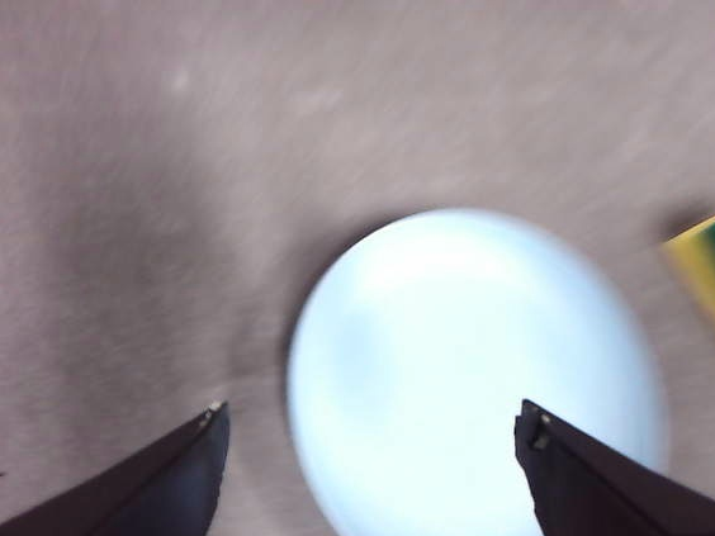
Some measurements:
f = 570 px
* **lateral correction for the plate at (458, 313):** right: 4.7 centimetres
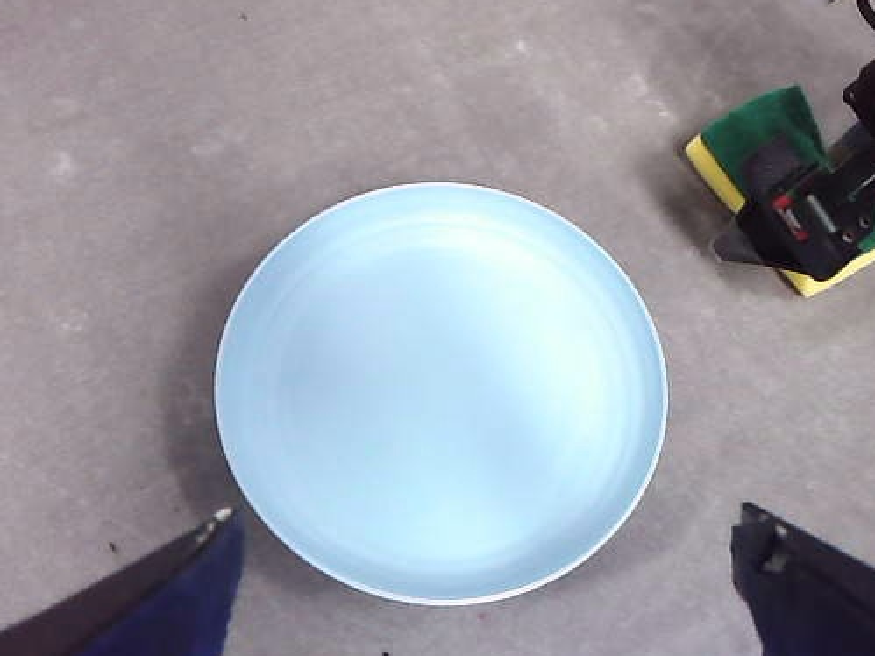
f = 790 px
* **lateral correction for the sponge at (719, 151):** right: 12.0 centimetres
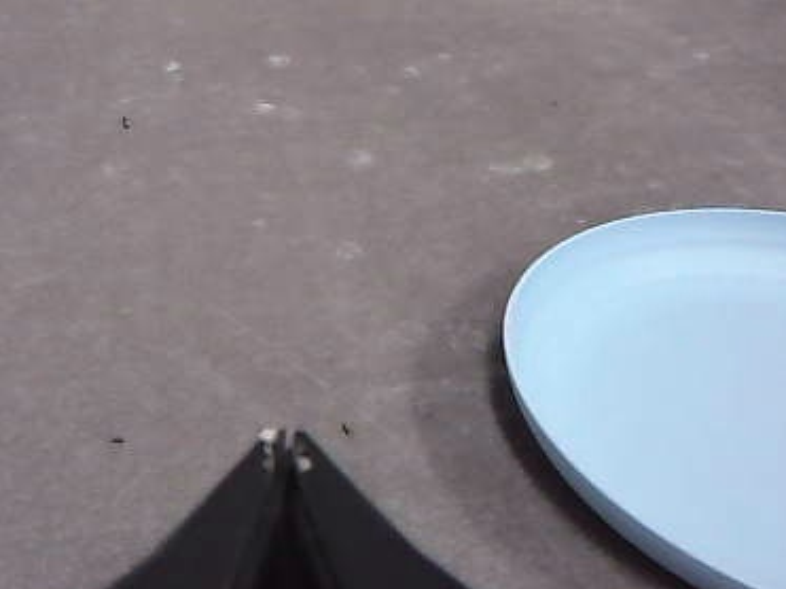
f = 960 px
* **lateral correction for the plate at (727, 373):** right: 14.9 centimetres
